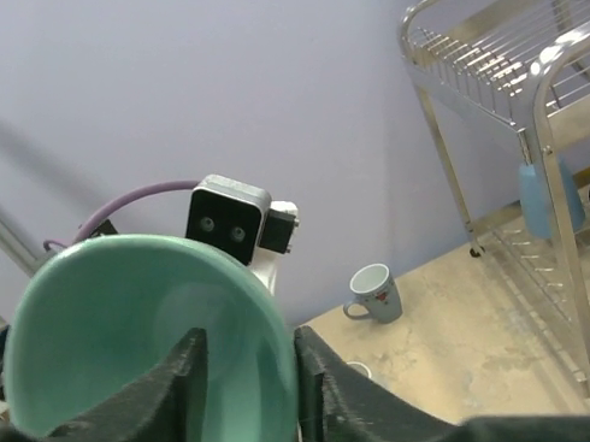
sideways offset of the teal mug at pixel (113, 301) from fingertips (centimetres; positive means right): -4.5
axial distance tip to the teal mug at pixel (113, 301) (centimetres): 1.1
